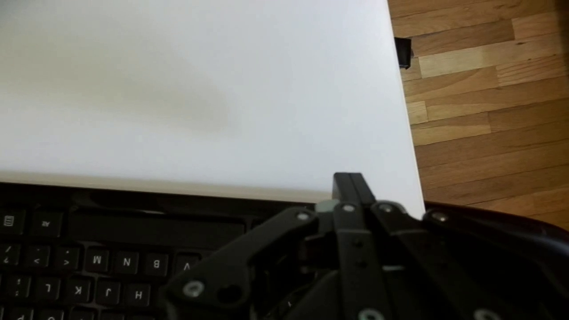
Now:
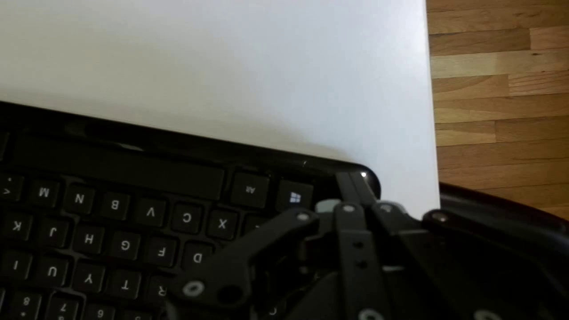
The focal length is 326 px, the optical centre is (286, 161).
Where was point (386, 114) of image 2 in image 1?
[374, 159]
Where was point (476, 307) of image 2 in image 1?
on the gripper
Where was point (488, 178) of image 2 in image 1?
[487, 168]
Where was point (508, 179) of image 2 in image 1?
[507, 167]
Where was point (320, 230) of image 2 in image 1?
on the gripper
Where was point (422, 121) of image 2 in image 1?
[405, 162]
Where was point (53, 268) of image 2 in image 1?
out of view
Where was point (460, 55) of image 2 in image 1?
[447, 53]
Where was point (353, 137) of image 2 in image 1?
hidden
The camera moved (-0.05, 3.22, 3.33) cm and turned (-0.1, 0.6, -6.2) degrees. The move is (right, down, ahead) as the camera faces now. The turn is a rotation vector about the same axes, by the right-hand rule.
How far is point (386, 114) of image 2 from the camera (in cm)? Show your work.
In image 1: (374, 159)
Lens distortion: small
Without the rotation = (374, 159) rotated by (0.1, -0.6, 6.2) degrees = (370, 168)
Parallax in y = 168 - 114 = 54 px
Pixels from centre = 168 - 161 = 7 px
Depth = (focal length * move down - pixels from centre * move ahead) / parallax = (326 * 3.22 - 7 * 3.33) / 54 = (1049.72 - 23.31) / 54 = 1026.41 / 54 = 19.0 cm
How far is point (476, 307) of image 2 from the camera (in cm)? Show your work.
In image 1: it moves with the camera, so can't triangulate
Depth by eye: about 7.2 cm
